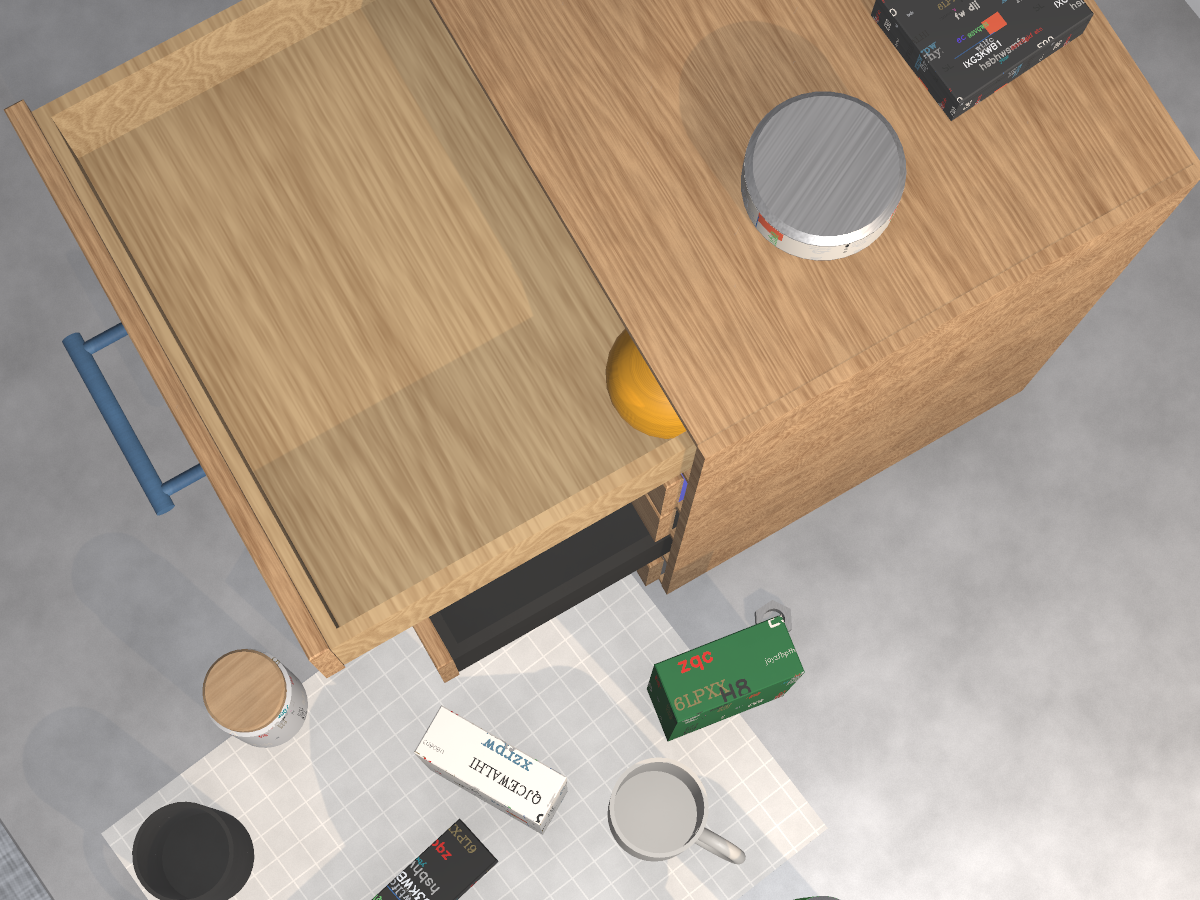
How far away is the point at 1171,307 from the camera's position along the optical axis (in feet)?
5.738

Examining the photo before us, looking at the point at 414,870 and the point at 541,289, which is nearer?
the point at 541,289

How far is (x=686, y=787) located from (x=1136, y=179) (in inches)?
24.58

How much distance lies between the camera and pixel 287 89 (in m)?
1.343

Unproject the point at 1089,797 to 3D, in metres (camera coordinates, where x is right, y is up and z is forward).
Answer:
(0.357, -0.253, 1.674)

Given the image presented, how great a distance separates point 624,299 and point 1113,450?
0.634 meters

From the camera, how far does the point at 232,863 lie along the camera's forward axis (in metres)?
1.556

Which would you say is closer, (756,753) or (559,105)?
(559,105)

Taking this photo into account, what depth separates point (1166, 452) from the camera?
1.726 m

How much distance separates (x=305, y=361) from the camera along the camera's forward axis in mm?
1310

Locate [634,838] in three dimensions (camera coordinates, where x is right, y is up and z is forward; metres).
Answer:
(0.025, -0.281, 1.659)

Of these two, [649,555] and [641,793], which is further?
[641,793]

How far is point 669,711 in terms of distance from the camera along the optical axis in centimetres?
154.8

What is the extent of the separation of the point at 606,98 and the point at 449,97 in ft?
0.451

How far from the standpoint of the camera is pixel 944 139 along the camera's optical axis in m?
1.239

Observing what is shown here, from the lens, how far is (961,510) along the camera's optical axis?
1.716m

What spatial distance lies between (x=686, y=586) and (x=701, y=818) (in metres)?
0.190
